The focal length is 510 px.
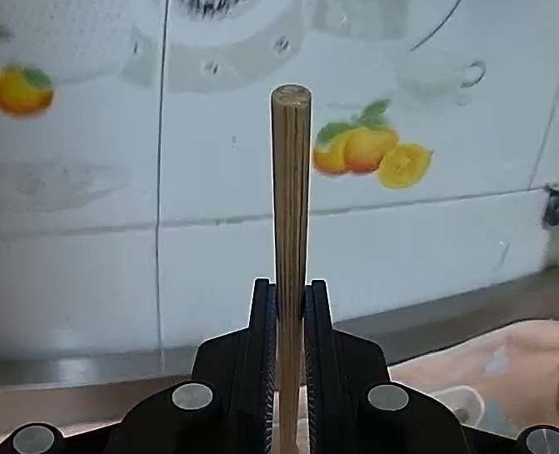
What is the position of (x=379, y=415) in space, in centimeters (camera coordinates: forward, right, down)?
(7.5, 1.5, 2.9)

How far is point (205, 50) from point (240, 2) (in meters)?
0.033

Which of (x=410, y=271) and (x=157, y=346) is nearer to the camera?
(x=157, y=346)

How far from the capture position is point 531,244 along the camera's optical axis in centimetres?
48.6

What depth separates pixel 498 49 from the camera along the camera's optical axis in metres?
0.337

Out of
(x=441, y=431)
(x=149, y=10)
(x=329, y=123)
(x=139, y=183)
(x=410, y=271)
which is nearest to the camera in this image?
(x=441, y=431)

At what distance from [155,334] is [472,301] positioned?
0.296 meters

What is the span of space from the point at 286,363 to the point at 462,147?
0.296 meters

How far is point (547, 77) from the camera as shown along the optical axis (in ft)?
1.217

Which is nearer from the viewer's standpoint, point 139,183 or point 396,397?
point 396,397

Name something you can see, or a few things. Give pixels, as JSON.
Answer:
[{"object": "wooden chopstick", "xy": [291, 211]}]

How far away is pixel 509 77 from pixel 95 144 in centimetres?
30.1

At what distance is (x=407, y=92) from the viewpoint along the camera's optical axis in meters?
0.329

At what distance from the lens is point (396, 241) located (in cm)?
40.4

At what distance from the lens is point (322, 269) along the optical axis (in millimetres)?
390

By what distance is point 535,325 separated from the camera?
1.669 feet

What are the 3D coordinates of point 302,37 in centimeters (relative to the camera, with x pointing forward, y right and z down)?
(28.3, 1.3, -10.9)

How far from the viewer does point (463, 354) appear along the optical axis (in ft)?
1.564
